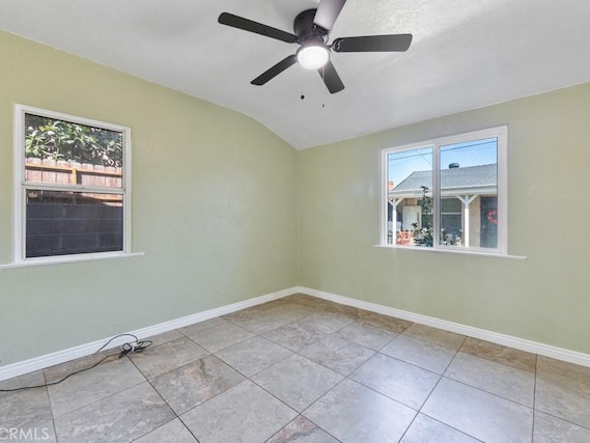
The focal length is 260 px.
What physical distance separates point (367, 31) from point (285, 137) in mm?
2418

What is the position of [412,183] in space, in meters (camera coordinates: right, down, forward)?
(1.57, -0.52, 3.49)

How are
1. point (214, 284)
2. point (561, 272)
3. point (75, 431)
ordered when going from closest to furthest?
point (75, 431), point (561, 272), point (214, 284)

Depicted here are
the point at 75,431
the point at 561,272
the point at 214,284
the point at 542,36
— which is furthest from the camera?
the point at 214,284

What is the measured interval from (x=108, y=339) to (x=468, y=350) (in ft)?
12.0

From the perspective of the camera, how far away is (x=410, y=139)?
340cm

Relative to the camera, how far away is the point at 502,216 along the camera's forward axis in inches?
109

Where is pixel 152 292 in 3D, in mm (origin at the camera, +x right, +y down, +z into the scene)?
(-1614, 800, 2995)

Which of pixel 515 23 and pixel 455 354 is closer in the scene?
pixel 515 23

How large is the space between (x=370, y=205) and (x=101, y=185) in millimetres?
3276

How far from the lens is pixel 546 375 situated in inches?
87.5

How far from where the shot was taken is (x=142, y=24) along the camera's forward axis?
2.11 meters

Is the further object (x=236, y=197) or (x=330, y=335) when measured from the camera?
(x=236, y=197)

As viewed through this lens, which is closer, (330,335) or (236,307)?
(330,335)

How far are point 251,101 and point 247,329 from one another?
9.42 ft

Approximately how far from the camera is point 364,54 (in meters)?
2.37

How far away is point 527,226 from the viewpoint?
264 cm

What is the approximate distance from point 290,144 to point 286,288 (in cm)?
250

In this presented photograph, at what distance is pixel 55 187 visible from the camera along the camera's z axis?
2.42 meters

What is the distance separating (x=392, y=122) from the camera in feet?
11.3

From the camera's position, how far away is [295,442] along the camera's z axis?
1.57 m

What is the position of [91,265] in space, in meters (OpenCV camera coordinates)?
(-2.00, 0.43, 2.59)

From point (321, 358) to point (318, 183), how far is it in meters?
2.73
